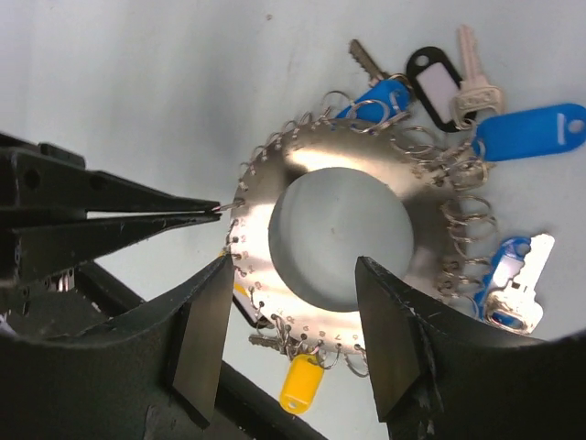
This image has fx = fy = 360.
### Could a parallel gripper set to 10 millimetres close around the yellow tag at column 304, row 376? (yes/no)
No

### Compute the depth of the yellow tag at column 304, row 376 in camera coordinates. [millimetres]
Approx. 240 millimetres

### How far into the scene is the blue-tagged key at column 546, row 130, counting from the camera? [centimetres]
Approx. 16.2 centimetres

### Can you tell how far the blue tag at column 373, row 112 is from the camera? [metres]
Approx. 0.203 metres

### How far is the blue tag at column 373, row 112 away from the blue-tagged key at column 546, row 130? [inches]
Approx. 3.3 inches

